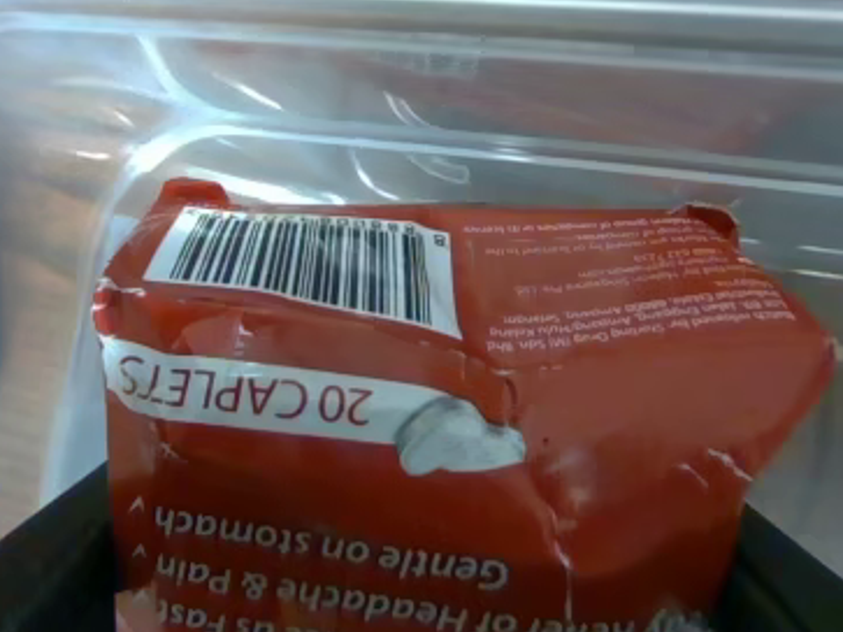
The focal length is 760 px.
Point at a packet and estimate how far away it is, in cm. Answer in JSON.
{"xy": [454, 403], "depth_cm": 6.5}
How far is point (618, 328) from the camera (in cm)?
7.1
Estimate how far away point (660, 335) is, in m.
0.07
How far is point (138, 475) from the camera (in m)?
0.07
